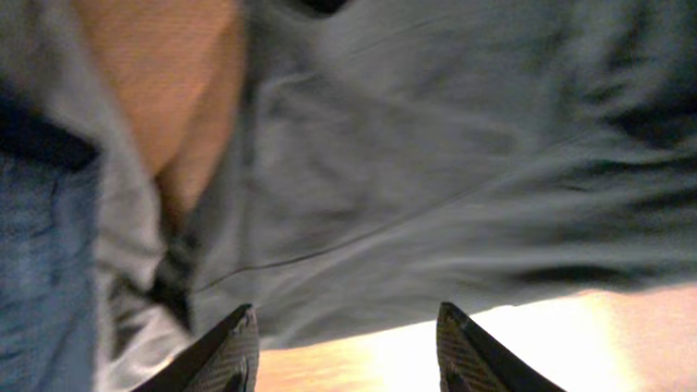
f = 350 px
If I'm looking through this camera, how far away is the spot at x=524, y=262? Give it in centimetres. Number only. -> 24.5
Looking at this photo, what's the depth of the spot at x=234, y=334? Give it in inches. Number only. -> 3.0
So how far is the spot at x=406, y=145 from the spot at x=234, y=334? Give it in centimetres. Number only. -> 15.4
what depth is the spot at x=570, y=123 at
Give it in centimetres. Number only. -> 22.4
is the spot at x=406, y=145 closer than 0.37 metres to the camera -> yes
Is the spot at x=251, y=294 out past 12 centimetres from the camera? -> yes
